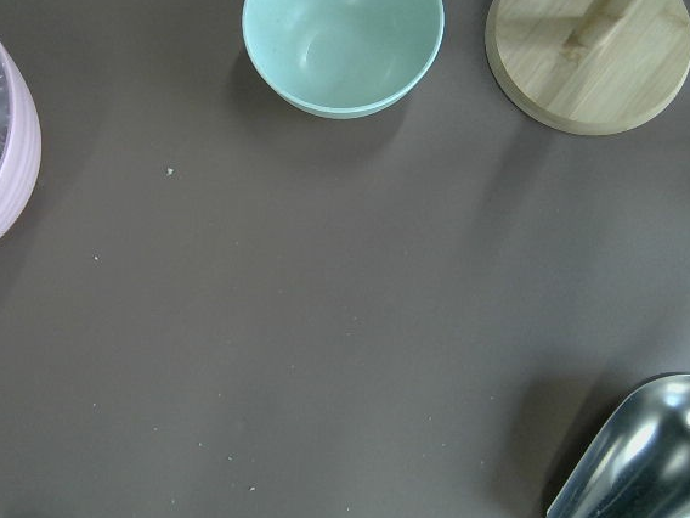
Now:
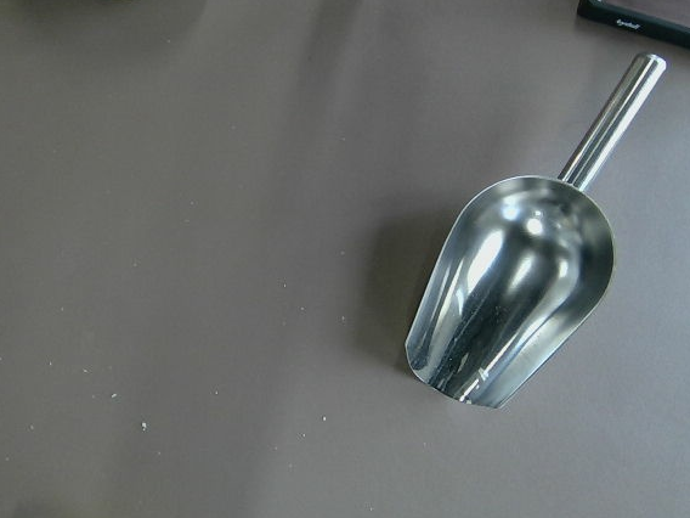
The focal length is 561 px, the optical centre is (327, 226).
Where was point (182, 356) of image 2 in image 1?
[322, 466]
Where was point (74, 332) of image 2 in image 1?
[227, 419]
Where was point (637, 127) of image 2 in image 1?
out of view
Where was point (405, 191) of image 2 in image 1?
[562, 348]
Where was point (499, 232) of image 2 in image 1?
[658, 416]
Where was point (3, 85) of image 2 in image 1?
[202, 173]
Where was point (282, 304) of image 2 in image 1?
[425, 436]
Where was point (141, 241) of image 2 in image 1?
[302, 345]
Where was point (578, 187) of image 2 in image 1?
out of view
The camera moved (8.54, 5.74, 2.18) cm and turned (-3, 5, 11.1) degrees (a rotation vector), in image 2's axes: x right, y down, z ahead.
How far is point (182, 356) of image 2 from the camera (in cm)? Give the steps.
Match in image 1: (322, 466)
Lens distortion: small
Without the rotation = (322, 466) rotated by (3, -5, -11.1) degrees = (317, 434)
Parallax in x = 317 − 182 = 135 px
Pixels from centre = 317 − 327 = -10 px
Depth = (focal length × move right − pixels from centre × move ahead) ÷ parallax = (561 × 8.54 − (-10) × 2.18) ÷ 135 = (4790.94 − (-21.8)) ÷ 135 = 4812.74 ÷ 135 = 35.6 cm
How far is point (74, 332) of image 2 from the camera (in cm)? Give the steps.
Match in image 1: (227, 419)
Lens distortion: small
Without the rotation = (227, 419) rotated by (3, -5, -11.1) degrees = (215, 410)
Parallax in x = 215 − 74 = 141 px
Pixels from centre = 215 − 327 = -112 px
Depth = (focal length × move right − pixels from centre × move ahead) ÷ parallax = (561 × 8.54 − (-112) × 2.18) ÷ 141 = (4790.94 − (-244.16)) ÷ 141 = 5035.1 ÷ 141 = 35.7 cm
